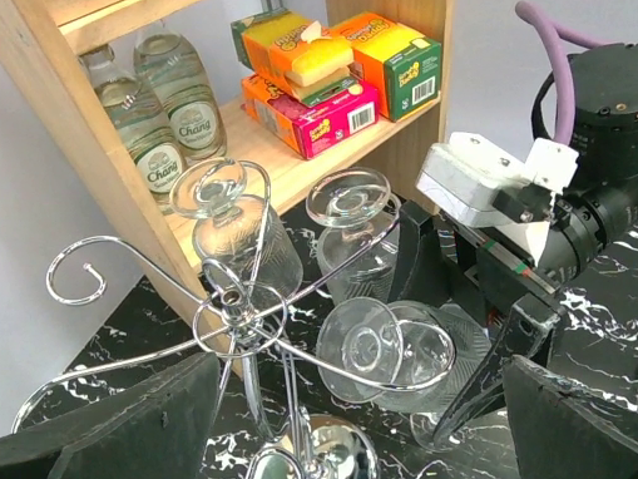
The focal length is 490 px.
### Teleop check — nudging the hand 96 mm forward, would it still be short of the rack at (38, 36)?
Yep

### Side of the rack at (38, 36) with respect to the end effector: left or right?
Left, judging by the image.

